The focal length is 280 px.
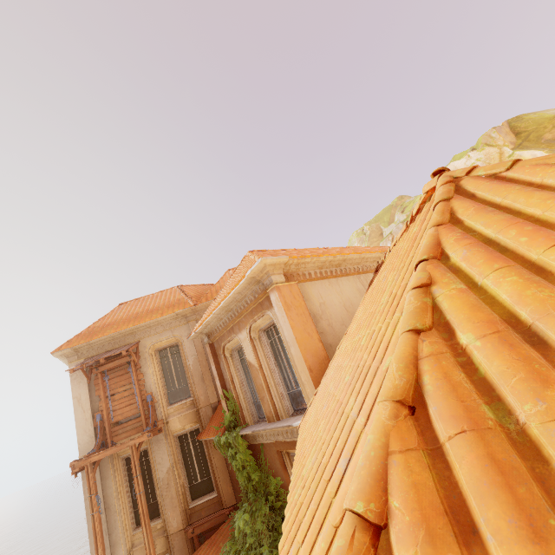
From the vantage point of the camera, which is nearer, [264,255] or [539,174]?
[539,174]

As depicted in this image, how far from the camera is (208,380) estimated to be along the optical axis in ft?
41.2

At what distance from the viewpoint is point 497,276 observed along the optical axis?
4.72ft

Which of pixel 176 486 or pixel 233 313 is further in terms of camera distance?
pixel 176 486

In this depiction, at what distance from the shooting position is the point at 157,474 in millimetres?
11281

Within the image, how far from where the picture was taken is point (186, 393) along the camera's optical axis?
12828 millimetres

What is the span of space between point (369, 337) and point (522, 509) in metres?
1.97

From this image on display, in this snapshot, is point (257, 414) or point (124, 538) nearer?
point (257, 414)

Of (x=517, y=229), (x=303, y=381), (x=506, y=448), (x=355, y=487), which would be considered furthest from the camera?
(x=303, y=381)

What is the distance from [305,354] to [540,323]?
19.4 feet

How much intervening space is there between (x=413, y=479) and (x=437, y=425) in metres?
0.22

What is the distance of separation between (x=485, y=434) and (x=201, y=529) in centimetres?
1379

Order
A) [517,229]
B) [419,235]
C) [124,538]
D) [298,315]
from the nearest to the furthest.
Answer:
[517,229]
[419,235]
[298,315]
[124,538]

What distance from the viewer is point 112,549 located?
409 inches

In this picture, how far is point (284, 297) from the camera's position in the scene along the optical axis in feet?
24.0

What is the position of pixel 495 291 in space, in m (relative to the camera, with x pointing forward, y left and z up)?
(1.40, -1.10, -0.07)

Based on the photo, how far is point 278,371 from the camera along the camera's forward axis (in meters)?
8.53

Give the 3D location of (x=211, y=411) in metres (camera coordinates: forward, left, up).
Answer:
(12.21, 2.92, -5.90)

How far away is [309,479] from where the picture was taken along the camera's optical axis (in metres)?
2.21

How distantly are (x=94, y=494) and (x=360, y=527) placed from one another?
13.0 metres

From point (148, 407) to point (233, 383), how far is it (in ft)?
15.2

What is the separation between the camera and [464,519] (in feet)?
2.73

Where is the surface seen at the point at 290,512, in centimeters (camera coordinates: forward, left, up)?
(235, -11, -199)
